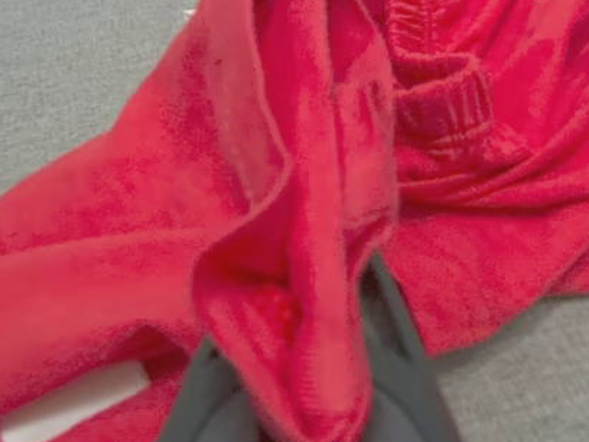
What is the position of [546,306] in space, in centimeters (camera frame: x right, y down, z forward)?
(6.3, 2.1, 17.7)

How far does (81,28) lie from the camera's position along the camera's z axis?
28.8cm

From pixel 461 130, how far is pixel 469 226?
0.025 meters

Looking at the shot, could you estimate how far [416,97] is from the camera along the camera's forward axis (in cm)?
15.7

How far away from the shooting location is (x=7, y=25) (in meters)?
0.301

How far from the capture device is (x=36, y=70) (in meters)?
0.269

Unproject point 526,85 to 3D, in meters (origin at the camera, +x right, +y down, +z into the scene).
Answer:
(0.060, -0.035, 0.182)

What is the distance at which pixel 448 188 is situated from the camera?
171mm

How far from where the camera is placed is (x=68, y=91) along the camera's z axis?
0.839ft

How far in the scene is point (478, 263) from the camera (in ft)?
0.537

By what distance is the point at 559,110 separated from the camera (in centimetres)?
18.1

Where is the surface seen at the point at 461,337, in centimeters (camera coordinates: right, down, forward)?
(3.7, 2.5, 15.5)

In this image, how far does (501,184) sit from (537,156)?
1.1 centimetres

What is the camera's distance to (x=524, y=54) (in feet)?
0.615

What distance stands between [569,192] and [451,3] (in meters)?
0.078
